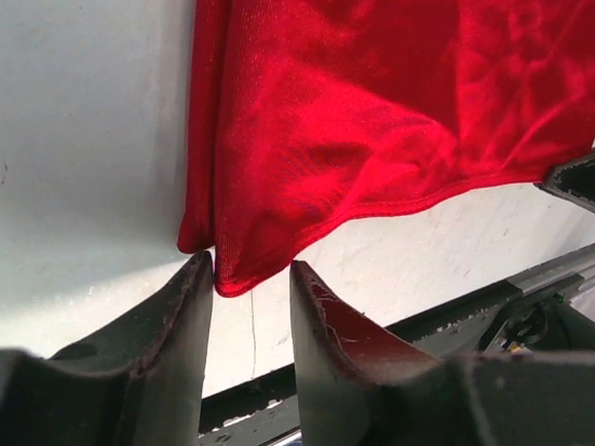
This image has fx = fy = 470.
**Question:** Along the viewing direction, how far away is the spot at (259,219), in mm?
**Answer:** 151 millimeters

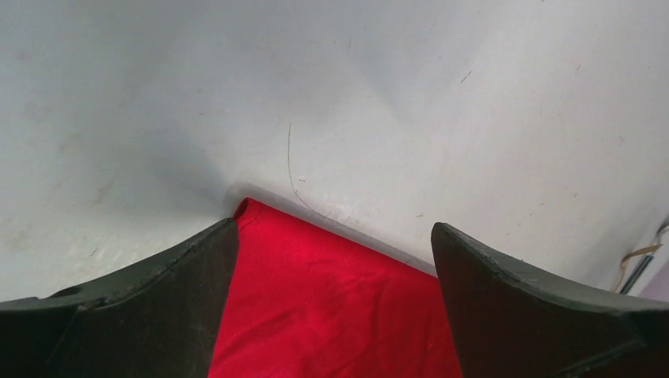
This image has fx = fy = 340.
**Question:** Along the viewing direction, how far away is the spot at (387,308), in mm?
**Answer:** 254 millimeters

